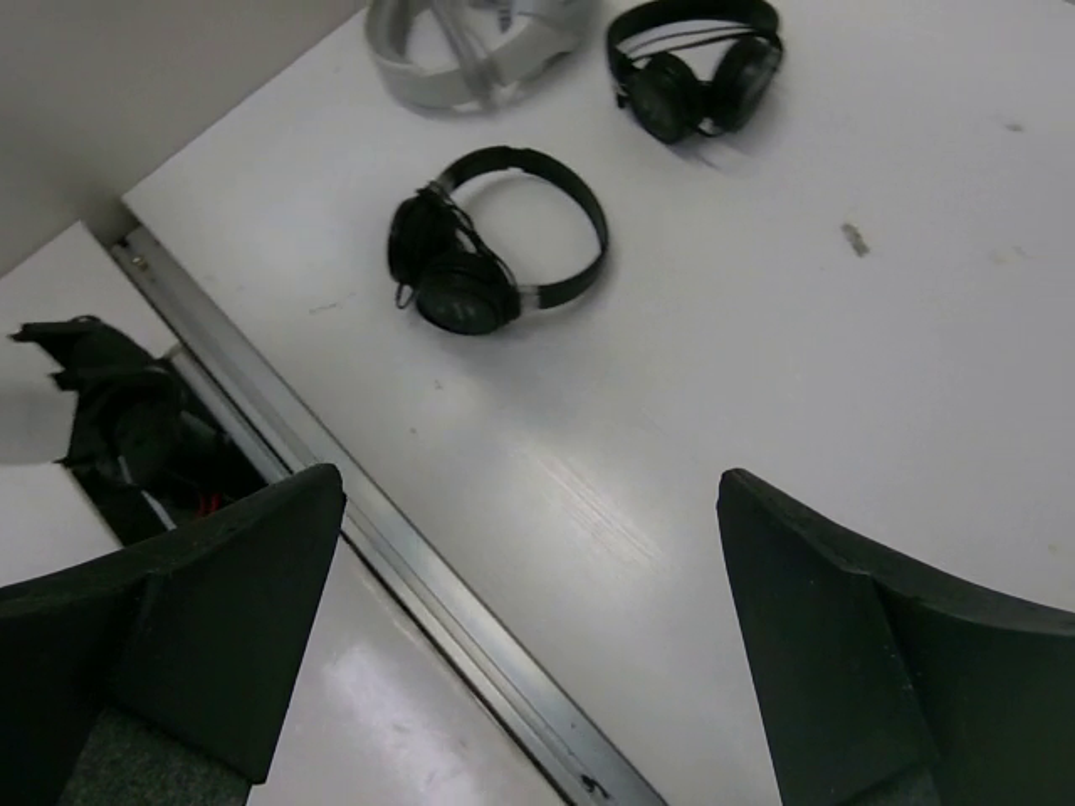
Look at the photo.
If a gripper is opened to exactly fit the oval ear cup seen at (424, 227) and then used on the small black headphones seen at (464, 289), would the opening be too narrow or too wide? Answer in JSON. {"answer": "too narrow"}
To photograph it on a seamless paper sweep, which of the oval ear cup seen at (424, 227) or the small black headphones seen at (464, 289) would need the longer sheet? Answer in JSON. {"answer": "the small black headphones"}
